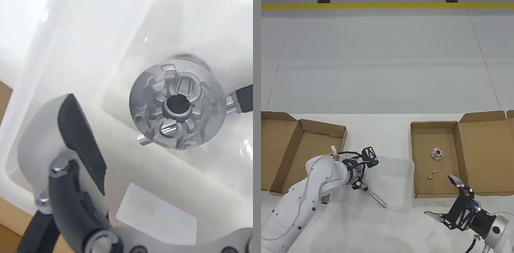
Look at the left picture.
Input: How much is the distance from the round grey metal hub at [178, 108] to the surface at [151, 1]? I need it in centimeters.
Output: 8.6 centimeters
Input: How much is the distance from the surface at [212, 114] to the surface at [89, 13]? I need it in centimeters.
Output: 12.3 centimeters
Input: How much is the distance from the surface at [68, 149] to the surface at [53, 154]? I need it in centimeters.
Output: 0.7 centimeters
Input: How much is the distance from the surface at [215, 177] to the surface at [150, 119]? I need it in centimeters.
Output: 11.8 centimeters
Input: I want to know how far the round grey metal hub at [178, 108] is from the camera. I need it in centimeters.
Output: 12.7 centimeters
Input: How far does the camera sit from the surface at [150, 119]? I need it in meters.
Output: 0.134 meters
